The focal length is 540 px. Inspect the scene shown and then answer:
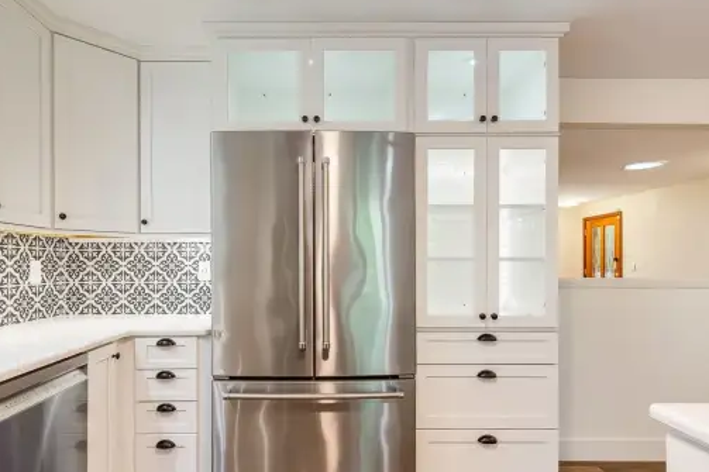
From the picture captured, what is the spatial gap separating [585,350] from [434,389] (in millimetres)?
1350

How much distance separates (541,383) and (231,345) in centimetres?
148

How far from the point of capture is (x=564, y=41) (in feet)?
9.33

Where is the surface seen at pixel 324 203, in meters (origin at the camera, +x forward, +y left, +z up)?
(2.41, 0.13, 0.14)

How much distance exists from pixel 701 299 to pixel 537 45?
6.75 ft

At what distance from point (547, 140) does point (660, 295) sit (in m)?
1.58

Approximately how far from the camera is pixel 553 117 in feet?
8.72

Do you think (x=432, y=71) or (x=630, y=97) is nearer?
(x=432, y=71)

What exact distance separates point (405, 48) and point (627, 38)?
111 centimetres

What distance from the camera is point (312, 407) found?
2362 mm

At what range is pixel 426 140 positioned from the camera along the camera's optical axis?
8.55 feet

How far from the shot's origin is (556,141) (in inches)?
105

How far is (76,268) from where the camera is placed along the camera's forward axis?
3018mm

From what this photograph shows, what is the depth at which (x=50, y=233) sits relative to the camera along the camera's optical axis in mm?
2535

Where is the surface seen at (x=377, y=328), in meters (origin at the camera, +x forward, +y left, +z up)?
(2.42, -0.10, -0.42)

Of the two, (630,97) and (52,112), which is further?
(630,97)

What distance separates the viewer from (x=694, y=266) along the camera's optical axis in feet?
22.7

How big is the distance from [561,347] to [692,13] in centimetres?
191

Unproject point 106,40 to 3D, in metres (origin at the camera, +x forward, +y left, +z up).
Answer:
(2.67, 1.24, 0.98)

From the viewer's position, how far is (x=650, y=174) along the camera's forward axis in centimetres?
669
